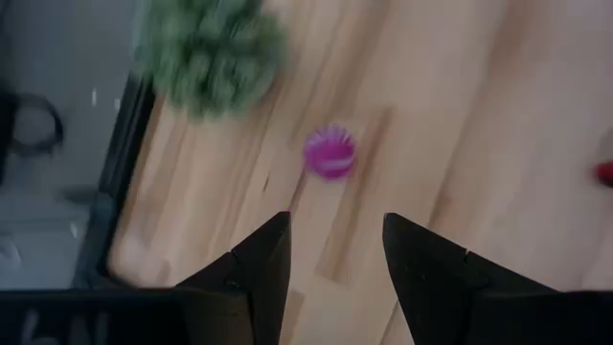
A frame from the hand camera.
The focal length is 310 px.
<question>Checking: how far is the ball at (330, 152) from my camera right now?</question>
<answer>Maybe 30.3 cm.</answer>
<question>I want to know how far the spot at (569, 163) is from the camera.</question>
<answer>I'd say 27.8 cm.</answer>
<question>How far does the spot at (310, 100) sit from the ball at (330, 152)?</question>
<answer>Best guess: 8.4 cm.</answer>
